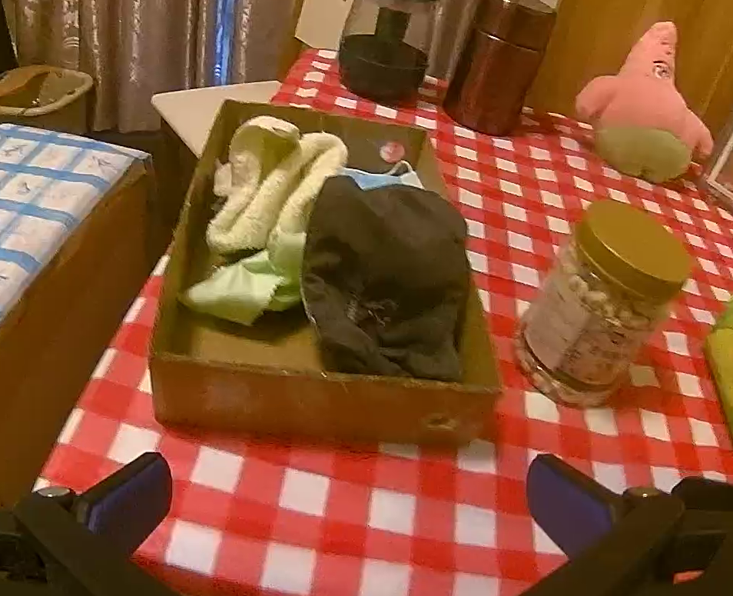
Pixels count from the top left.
Comparing how far point x=662, y=390 and point x=35, y=149 are from the camera, the nearer is point x=662, y=390.
Of the two, point x=467, y=421 and point x=240, y=148, the farther is point x=240, y=148.
Point x=177, y=124 sits 1274 millimeters from the camera.
A straight line from point x=467, y=421 to point x=662, y=390 would be 229 millimeters long.
The distance from the camera to point x=470, y=165 comes out to 693 millimeters.
